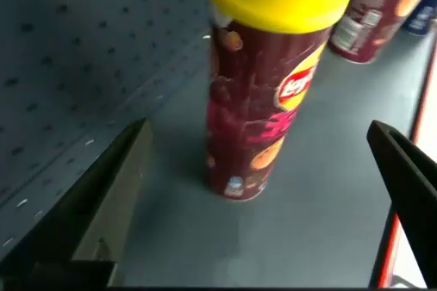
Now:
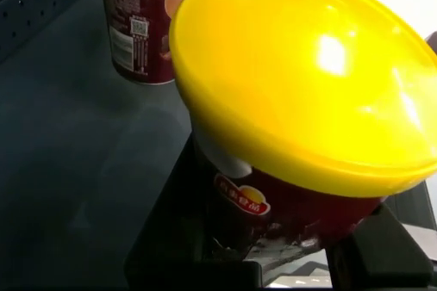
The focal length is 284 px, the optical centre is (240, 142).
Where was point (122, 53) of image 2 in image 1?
[346, 37]
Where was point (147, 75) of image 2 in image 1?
[357, 55]
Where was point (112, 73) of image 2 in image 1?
hidden
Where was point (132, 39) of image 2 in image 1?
[361, 26]
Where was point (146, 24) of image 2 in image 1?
[378, 16]
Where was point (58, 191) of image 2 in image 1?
hidden
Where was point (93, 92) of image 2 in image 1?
hidden
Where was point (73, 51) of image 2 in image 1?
hidden
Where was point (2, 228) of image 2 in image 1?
hidden
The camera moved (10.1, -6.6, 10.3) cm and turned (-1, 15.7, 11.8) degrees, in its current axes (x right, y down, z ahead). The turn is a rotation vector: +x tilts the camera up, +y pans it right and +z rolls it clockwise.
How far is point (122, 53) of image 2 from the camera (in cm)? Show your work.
Match in image 1: (346, 37)
Lens distortion: small
Corrected for the turn = (346, 37) rotated by (1, -15.7, -11.8) degrees = (242, 26)
Disparity in x = 242 - 122 = 120 px
Pixels from centre = 242 - 240 = 2 px
Depth = (focal length * move right - pixels from centre * move ahead) / disparity = (284 * 10.1 - 2 * 10.3) / 120 = (2868.4 - 20.6) / 120 = 2847.8 / 120 = 23.7 cm
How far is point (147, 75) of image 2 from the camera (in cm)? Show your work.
Match in image 1: (357, 55)
Lens distortion: small
Corrected for the turn = (357, 55) rotated by (1, -15.7, -11.8) degrees = (255, 42)
Disparity in x = 255 - 147 = 108 px
Pixels from centre = 255 - 240 = 15 px
Depth = (focal length * move right - pixels from centre * move ahead) / disparity = (284 * 10.1 - 15 * 10.3) / 108 = (2868.4 - 154.5) / 108 = 2713.9 / 108 = 25.1 cm
